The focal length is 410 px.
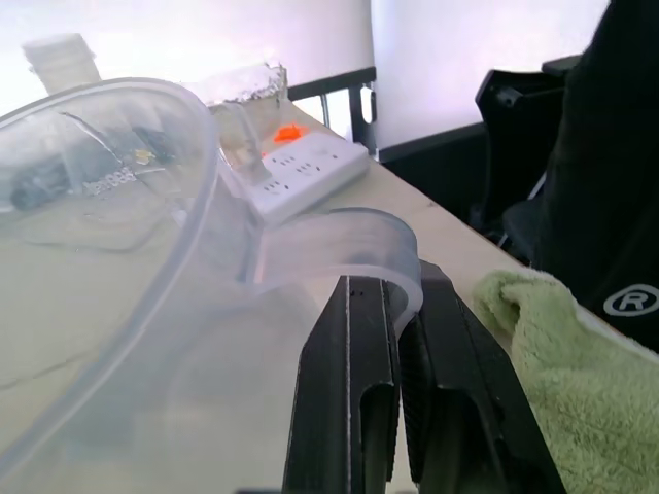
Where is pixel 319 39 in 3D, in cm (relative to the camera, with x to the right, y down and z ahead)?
(-1.0, -40.2, 79.2)

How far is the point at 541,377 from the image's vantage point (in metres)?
0.19

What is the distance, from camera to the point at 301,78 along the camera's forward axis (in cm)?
81.6

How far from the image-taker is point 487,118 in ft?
2.76

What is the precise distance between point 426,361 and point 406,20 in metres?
0.92

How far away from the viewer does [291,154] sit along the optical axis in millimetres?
440

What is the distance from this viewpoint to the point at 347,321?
2.66 inches

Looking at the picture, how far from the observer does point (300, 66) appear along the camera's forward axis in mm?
802

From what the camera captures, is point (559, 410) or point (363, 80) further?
point (363, 80)

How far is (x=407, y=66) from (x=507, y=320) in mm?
772

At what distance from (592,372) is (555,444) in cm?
4.0

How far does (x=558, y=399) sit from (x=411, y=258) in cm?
15.7

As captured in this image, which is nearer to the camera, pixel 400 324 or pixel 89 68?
pixel 400 324

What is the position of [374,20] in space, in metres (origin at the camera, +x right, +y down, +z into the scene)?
(0.099, -0.450, 0.809)

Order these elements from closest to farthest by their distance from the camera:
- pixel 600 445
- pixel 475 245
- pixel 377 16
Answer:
1. pixel 600 445
2. pixel 475 245
3. pixel 377 16

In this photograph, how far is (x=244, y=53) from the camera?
0.74 meters

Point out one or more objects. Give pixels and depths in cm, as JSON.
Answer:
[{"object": "soft green cloth", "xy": [535, 320], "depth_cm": 21.4}]

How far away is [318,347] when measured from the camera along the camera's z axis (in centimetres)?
6.5
